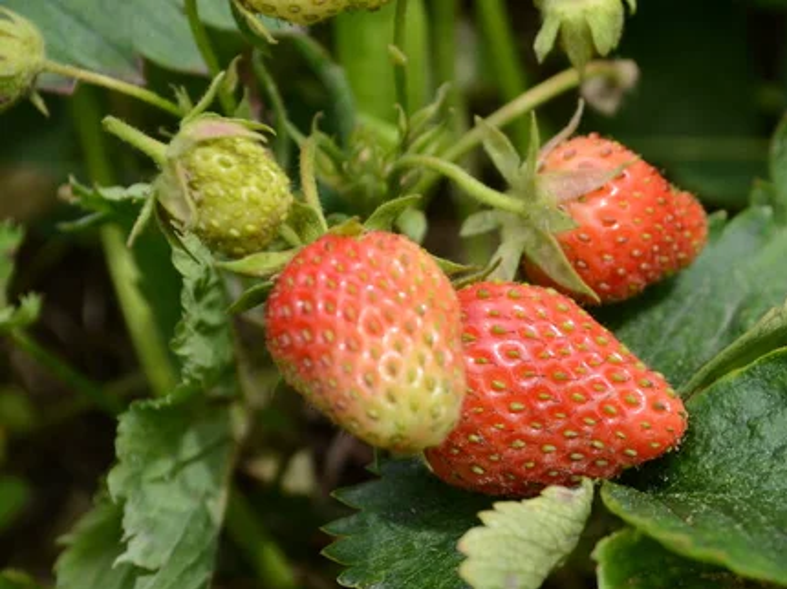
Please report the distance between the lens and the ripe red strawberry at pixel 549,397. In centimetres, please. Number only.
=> 23.7
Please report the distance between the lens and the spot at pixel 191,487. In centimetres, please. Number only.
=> 26.6
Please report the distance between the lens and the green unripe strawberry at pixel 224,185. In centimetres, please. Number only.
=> 23.3
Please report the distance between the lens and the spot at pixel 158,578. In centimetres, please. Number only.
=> 25.8
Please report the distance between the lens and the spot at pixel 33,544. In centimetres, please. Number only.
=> 33.6
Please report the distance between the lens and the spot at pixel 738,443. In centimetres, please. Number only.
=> 24.5
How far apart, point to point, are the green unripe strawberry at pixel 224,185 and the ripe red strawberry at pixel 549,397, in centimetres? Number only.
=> 4.6
